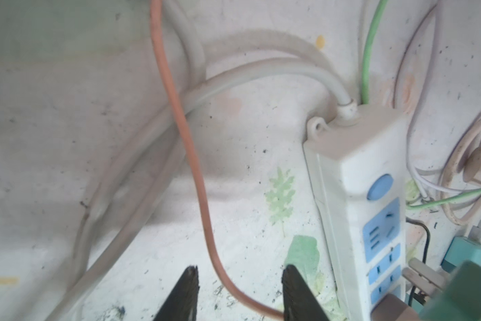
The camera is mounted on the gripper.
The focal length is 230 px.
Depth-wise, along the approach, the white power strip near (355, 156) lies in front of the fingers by four centimetres.
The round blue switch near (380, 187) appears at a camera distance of thirteen centimetres.
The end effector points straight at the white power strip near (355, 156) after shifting six centimetres to the right and three centimetres up.
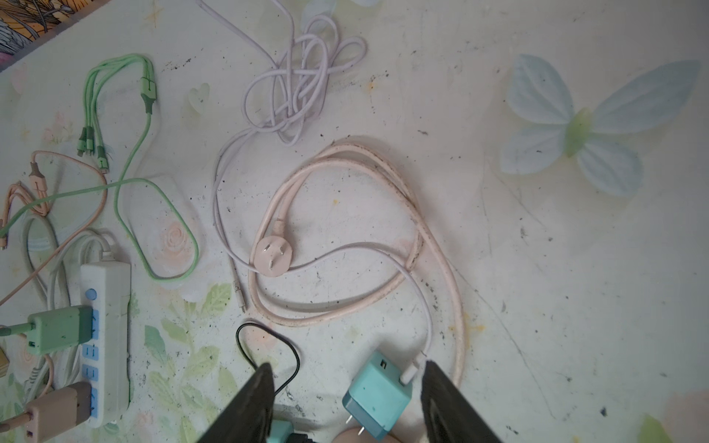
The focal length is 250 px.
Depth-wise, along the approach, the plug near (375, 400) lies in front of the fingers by six centimetres.
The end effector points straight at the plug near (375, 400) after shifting two centimetres to the right and eleven centimetres down.
